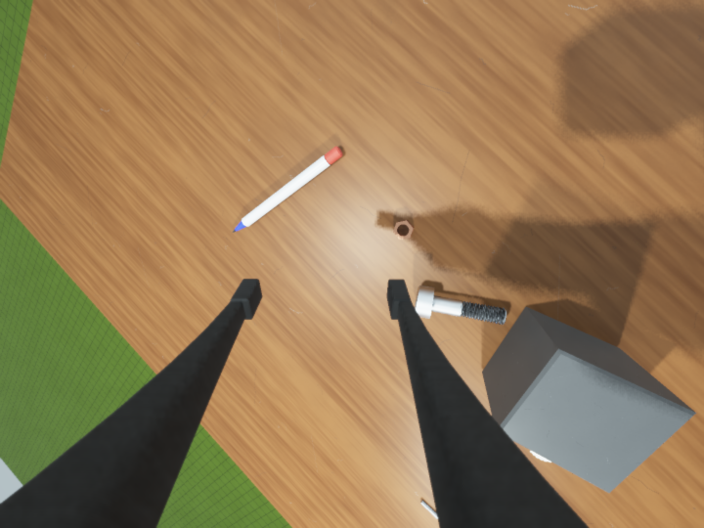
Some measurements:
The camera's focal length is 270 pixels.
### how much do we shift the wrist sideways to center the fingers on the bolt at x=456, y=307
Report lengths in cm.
right 8.4 cm

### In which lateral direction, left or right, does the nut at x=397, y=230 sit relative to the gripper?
right

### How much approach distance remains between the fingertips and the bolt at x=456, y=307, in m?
0.052 m

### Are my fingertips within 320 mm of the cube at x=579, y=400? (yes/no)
yes

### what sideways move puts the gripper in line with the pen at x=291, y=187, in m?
left 0.035 m

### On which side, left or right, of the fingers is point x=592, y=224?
right

